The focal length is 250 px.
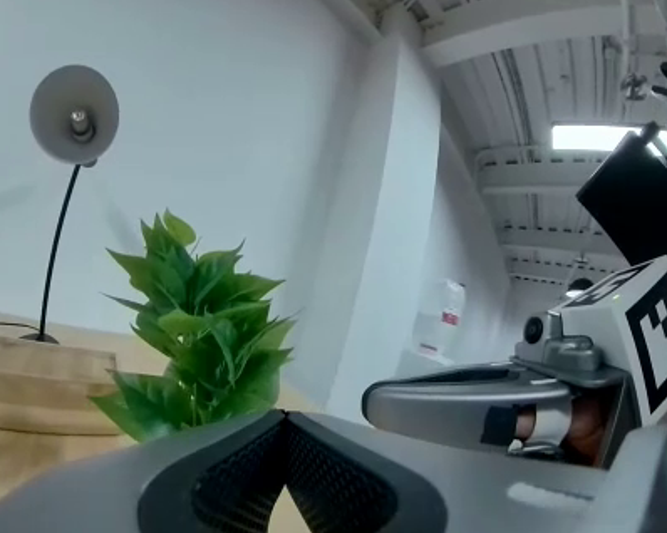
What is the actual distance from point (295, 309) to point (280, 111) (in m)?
0.808

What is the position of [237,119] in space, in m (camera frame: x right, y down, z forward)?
(-0.315, -0.526, 0.792)

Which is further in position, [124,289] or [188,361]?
[124,289]

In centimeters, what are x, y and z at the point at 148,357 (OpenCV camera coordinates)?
(-42.0, 20.7, 45.6)

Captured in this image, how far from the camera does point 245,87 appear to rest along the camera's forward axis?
0.800 m

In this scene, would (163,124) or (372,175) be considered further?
(372,175)

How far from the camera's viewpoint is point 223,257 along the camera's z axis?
0.227 metres

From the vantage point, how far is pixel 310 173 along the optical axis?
1.058m

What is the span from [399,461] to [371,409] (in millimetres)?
60

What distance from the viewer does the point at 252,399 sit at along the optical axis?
0.682 ft

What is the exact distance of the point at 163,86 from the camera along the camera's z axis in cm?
59.3

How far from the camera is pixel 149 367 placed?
1.345 feet

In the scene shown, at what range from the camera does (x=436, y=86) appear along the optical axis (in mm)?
1460

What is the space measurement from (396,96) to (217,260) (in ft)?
4.160

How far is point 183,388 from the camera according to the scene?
6.73 inches

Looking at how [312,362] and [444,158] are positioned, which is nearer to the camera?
[312,362]

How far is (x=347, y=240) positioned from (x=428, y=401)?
0.957m

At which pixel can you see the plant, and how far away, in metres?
(188, 331), 0.164 metres
